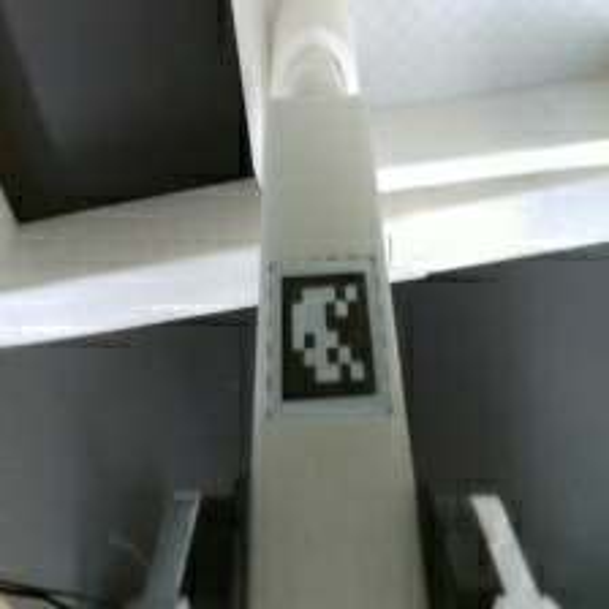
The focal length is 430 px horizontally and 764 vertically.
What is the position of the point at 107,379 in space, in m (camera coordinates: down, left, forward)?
(0.028, 0.126, 0.270)

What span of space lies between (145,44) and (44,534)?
0.276m

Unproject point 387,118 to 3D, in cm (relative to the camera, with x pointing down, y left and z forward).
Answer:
(-4.5, -3.5, 18.9)

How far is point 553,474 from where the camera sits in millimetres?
304

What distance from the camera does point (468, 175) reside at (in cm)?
17.6

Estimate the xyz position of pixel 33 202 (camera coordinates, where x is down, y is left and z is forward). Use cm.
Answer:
(-2.7, 13.8, 21.6)

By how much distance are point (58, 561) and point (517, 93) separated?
15.39 inches

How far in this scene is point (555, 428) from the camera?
283mm

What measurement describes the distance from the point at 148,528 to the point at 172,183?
0.197 metres

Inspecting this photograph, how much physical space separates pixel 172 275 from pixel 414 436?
0.568ft

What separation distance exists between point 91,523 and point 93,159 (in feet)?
0.667

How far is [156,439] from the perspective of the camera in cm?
29.4

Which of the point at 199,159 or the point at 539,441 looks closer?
the point at 199,159

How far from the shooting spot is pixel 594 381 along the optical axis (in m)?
0.264

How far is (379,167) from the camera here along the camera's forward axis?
6.97 inches

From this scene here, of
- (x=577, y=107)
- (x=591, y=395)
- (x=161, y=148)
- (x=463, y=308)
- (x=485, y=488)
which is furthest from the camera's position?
(x=485, y=488)

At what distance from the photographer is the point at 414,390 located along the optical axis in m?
0.269

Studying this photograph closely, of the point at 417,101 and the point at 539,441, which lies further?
the point at 539,441

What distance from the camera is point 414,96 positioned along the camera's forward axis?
188 mm

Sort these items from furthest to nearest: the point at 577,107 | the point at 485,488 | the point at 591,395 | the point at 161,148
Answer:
1. the point at 485,488
2. the point at 591,395
3. the point at 161,148
4. the point at 577,107

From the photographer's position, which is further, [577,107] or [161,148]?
[161,148]

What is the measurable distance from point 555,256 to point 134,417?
0.258 meters

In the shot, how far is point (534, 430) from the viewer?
0.284 m
